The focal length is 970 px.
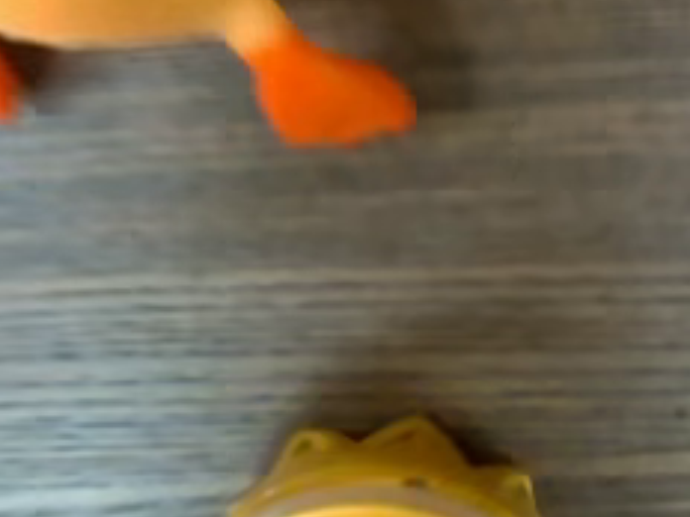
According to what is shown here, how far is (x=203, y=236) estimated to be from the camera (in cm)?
13.0

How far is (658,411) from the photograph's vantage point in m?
0.129

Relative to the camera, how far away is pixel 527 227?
123 millimetres

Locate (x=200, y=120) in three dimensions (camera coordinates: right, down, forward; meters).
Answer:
(-0.018, -0.017, 0.125)

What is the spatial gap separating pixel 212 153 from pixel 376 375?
3.7 centimetres

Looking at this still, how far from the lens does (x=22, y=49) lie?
125 millimetres

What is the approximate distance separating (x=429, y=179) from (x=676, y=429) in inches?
1.92

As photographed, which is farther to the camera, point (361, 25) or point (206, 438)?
point (206, 438)

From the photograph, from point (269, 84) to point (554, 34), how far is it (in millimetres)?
36

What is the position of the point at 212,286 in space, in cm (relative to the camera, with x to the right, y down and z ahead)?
(-1.8, 0.4, 13.2)

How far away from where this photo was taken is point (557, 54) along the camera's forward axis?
11.6 centimetres

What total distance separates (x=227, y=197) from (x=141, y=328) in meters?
0.023

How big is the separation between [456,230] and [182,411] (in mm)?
48

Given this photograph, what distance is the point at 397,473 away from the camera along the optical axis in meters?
0.119

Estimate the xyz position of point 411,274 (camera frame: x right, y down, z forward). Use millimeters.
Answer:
(9, 2, 127)

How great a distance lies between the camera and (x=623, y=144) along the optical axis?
11.8cm

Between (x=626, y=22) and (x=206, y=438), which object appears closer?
(x=626, y=22)

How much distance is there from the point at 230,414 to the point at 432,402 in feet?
0.095

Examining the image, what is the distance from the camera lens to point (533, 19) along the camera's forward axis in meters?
0.115

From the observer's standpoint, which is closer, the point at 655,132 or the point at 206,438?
the point at 655,132

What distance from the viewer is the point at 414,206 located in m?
0.124
